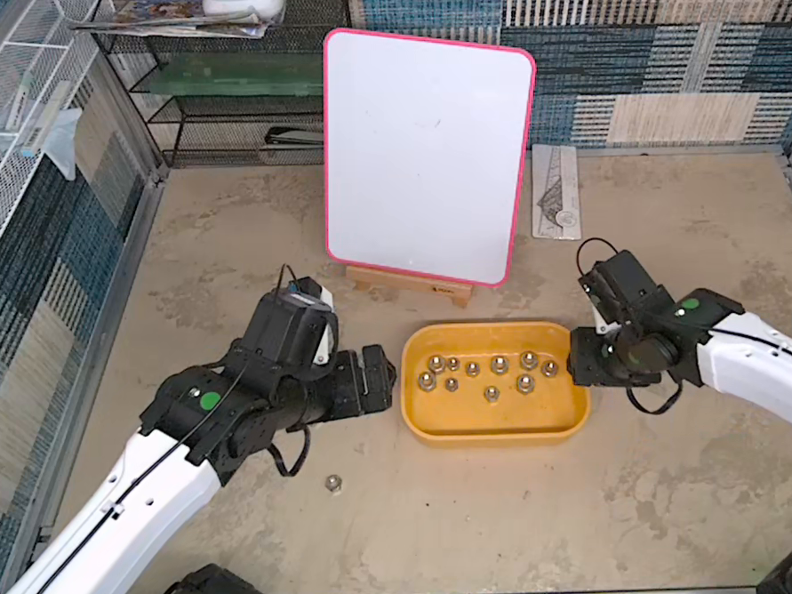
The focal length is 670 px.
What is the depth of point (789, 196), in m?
1.170
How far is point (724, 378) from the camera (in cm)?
58.8
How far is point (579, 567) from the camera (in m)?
0.802
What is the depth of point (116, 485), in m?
0.469
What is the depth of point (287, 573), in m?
0.804
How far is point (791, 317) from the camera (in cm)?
101.6
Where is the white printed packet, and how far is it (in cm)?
(556, 164), 120.4 cm
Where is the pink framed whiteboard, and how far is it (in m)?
(421, 126), 0.908 m
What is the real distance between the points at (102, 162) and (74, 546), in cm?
80.5
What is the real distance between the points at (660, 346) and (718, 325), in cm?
5.3
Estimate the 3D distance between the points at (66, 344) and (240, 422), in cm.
62.8
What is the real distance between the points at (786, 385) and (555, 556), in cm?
41.7
